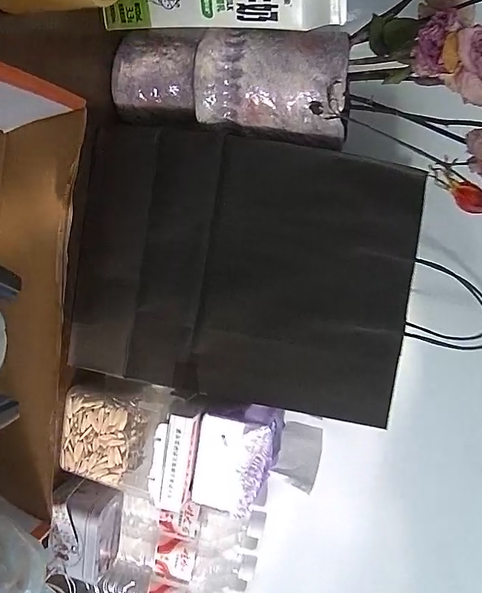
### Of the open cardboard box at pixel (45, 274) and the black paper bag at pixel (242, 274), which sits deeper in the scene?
black paper bag

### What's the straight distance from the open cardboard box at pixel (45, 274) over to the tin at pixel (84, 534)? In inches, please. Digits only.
12.5

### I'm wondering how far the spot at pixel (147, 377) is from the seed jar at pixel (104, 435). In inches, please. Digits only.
3.1

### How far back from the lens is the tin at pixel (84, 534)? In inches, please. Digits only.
21.7

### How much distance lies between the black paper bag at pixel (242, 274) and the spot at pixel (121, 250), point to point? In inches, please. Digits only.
4.8

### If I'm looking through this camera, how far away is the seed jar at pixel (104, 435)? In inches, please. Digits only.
22.1

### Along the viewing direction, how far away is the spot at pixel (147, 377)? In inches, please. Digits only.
21.8

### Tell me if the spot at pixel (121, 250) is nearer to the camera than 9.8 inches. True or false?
false

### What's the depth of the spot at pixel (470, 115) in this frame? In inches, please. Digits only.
22.9

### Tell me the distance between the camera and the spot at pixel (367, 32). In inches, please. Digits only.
20.1

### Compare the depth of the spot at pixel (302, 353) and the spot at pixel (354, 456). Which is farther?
spot at pixel (354, 456)

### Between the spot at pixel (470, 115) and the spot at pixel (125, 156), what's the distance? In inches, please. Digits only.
15.0

